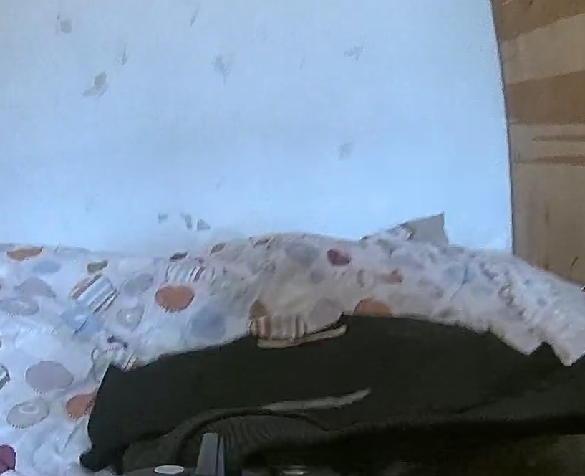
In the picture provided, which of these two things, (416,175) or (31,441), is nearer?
(31,441)

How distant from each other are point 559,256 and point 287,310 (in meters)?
1.116

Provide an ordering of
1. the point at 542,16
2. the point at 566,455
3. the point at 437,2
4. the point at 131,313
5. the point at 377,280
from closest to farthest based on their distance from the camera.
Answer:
the point at 566,455, the point at 131,313, the point at 377,280, the point at 542,16, the point at 437,2

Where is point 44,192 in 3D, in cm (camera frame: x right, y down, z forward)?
(-80.1, -16.8, 161.4)

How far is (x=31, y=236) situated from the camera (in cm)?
162.2

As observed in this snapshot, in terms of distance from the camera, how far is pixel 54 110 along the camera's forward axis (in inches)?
62.69

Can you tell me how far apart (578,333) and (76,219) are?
1475 millimetres

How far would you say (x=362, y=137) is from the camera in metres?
1.736

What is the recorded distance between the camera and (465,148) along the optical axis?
1.781m

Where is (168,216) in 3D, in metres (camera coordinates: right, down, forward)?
(-0.392, -0.074, 1.679)

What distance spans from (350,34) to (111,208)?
0.971m

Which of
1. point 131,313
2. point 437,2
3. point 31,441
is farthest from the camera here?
point 437,2

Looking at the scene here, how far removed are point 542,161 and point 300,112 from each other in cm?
79.7

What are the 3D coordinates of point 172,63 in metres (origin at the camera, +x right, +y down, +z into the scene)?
(-0.368, -0.569, 1.632)

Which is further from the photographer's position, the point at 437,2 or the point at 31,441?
the point at 437,2

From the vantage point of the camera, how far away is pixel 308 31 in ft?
5.510

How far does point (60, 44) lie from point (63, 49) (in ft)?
0.072

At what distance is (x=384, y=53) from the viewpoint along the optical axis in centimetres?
171.9

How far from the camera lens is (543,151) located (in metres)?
1.584

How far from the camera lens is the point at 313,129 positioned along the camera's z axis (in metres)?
1.714

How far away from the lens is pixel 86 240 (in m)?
1.651

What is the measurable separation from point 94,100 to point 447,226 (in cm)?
123.9

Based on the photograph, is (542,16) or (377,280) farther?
(542,16)
